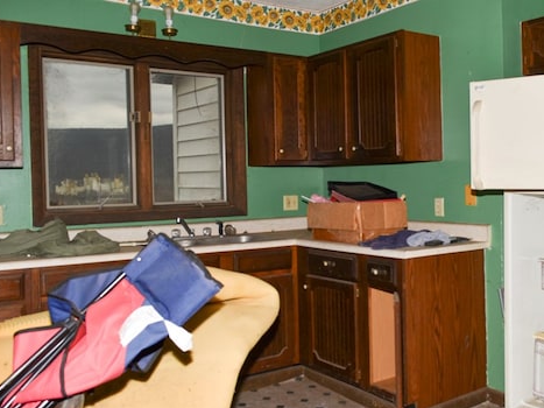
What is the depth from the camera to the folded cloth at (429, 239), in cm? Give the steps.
Opposite edges: (406, 239), (451, 236)
Actual span parallel to the image plane ~ 24.9 cm
Apparent span = sqrt((451 - 406)**2 + (239 - 236)**2) = 45 px
Focal length ~ 640 px
Distance = focal length * actual span / apparent span = 640 * 24.9 / 45 = 354.1 cm
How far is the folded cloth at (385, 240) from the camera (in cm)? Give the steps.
Opposite edges: (362, 246), (416, 231)
Actual span parallel to the image plane ~ 30.7 cm
Apparent span = sqrt((416 - 362)**2 + (246 - 231)**2) = 56 px
Distance = focal length * actual span / apparent span = 640 * 30.7 / 56 = 350.9 cm
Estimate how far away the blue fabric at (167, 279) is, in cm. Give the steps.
Opposite edges: (142, 249), (201, 308)
Actual span parallel to the image plane ~ 16.9 cm
Apparent span = sqrt((201 - 142)**2 + (308 - 249)**2) = 83 px
Distance = focal length * actual span / apparent span = 640 * 16.9 / 83 = 130.3 cm
